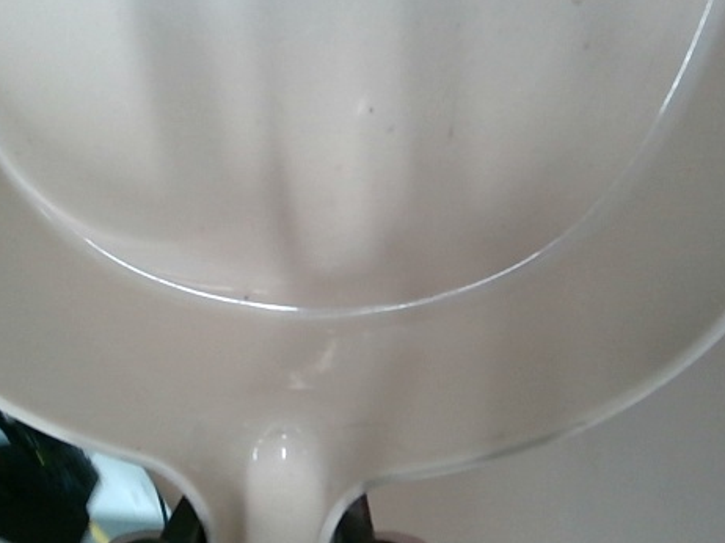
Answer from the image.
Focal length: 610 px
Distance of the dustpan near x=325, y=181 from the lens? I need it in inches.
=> Around 7.1 in
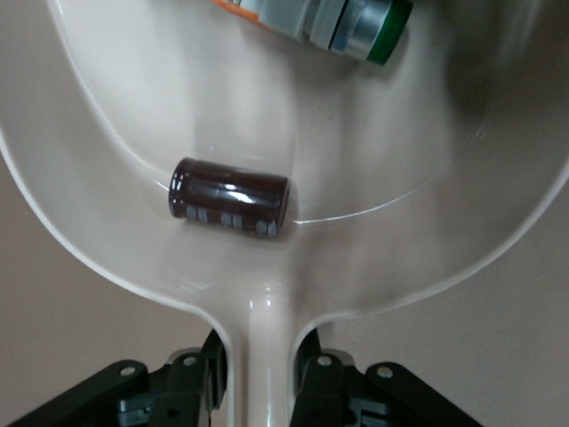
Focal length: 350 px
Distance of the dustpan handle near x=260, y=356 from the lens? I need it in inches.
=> Around 5.3 in
